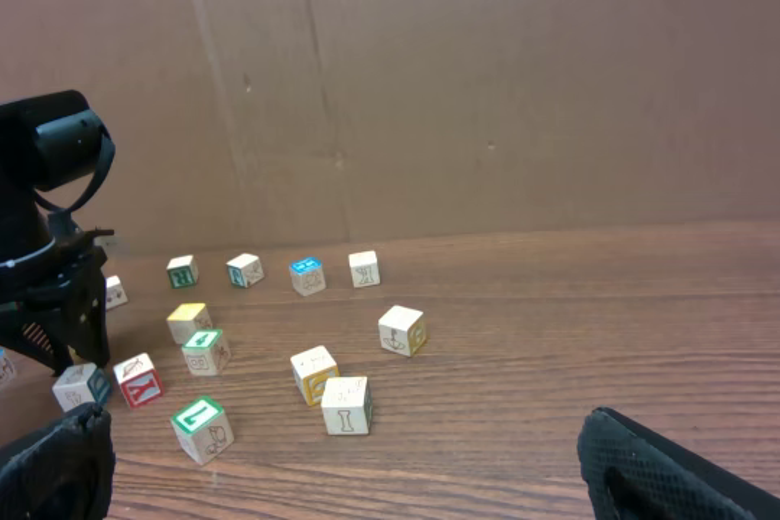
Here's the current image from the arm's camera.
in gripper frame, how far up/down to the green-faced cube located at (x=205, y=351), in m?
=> 0.178 m down
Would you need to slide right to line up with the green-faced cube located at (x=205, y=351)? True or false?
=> False
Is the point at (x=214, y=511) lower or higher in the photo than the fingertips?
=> Lower
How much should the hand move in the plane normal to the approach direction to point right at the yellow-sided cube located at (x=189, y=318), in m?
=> 0.169 m to the left, then 0.178 m down
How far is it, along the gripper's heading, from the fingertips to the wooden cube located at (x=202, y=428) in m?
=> Approximately 0.176 m
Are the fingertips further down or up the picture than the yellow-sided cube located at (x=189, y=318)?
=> Down
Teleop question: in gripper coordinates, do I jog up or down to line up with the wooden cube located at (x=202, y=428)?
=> Down
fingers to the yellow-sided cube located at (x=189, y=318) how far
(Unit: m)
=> Approximately 0.409 m
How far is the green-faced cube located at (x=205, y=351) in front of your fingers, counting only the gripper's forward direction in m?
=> Approximately 0.272 m
